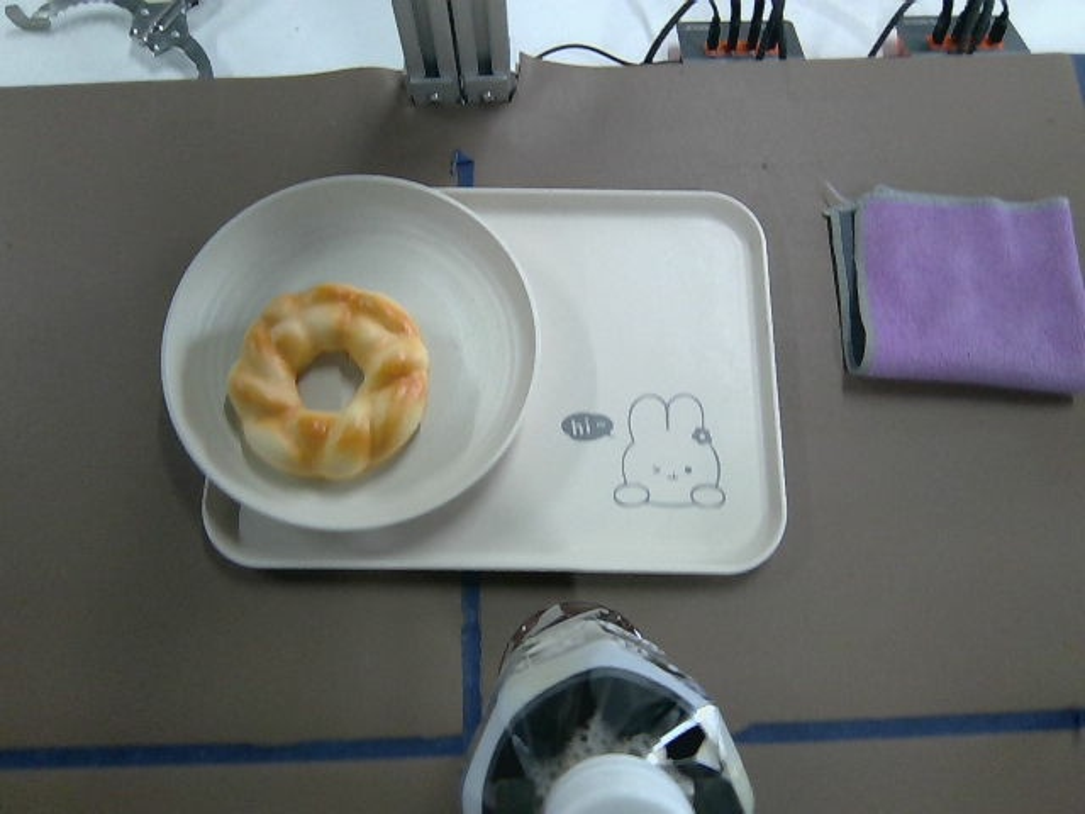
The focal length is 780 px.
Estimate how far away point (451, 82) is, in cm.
47.7
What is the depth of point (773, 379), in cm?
43.9
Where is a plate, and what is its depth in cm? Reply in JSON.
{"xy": [390, 236], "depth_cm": 45.9}
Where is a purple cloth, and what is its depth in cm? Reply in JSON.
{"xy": [962, 289], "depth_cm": 44.8}
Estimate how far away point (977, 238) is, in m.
0.460
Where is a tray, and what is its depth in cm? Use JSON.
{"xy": [641, 467], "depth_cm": 43.0}
